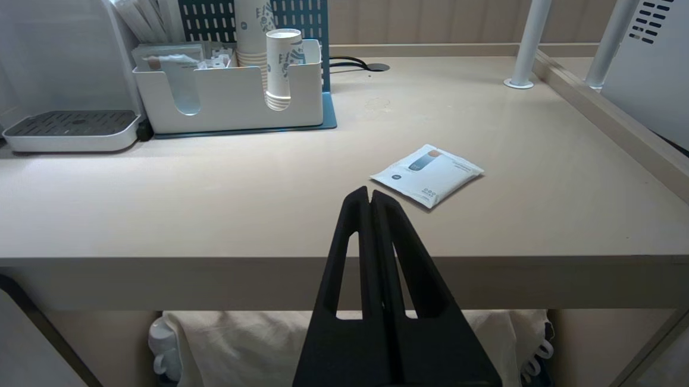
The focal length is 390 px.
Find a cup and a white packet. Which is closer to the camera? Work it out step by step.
Cup: at (284, 39), depth ≈ 56.2 cm
White packet: at (427, 176), depth ≈ 50.9 cm
Comparison: 50.9 < 56.2
Closer: white packet
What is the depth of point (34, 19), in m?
0.56
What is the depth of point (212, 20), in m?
0.61
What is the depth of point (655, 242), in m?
0.41
